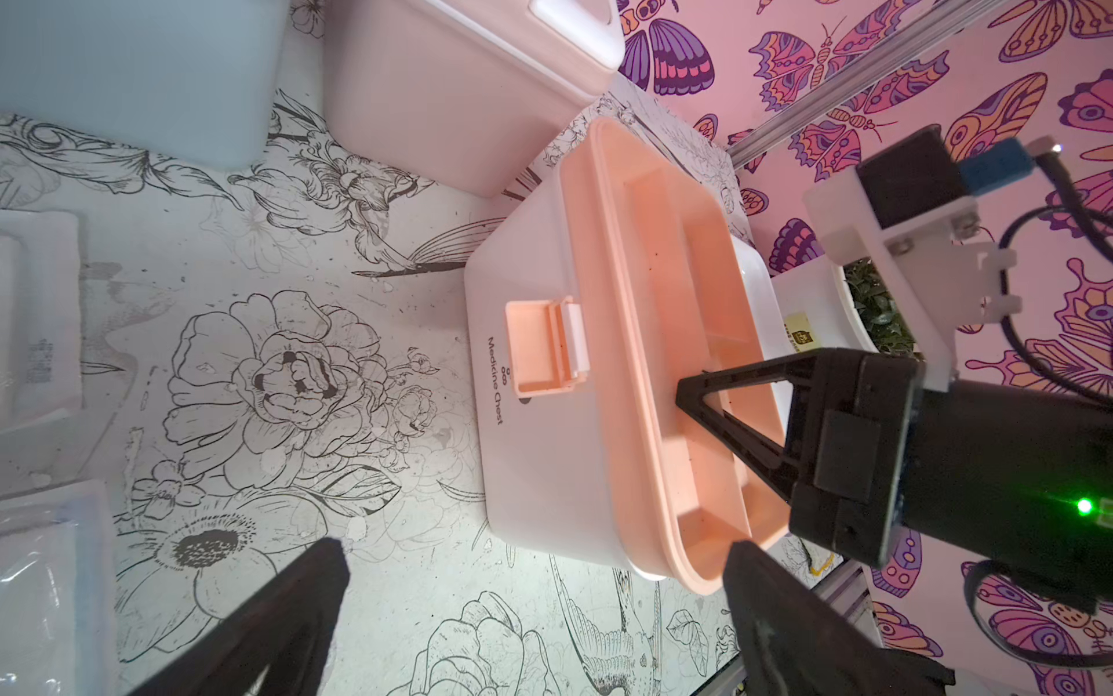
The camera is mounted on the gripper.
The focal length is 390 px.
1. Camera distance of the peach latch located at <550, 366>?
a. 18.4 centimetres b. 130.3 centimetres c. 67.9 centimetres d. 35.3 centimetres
a
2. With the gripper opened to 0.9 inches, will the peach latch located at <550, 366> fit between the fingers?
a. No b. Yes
a
